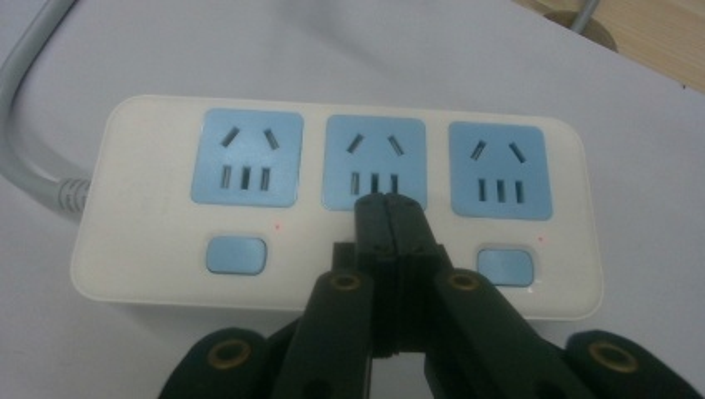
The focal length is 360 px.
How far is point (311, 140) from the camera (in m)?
0.122
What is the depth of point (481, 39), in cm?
17.3
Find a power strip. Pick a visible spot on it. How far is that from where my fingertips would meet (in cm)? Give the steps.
Where the fingertips would meet: pixel (380, 227), depth: about 11.2 cm
Power strip: pixel (231, 178), depth: about 11.7 cm
Ahead = object depth - fingertip depth = 11.7 - 11.2 = 0.5 cm
Right of the fingertips: about -4.8 cm
Down from the fingertips: about -1.5 cm
Straight-line distance = sqrt(ahead^2 + right^2 + down^2) = sqrt(0.5^2 + (-4.8)^2 + (-1.5)^2) = 5.1 cm
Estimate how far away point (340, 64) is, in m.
0.166
